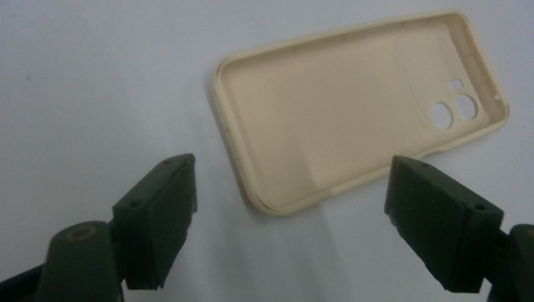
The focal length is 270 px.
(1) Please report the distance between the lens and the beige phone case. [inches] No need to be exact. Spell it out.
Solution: six inches
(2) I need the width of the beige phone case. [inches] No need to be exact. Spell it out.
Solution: three inches
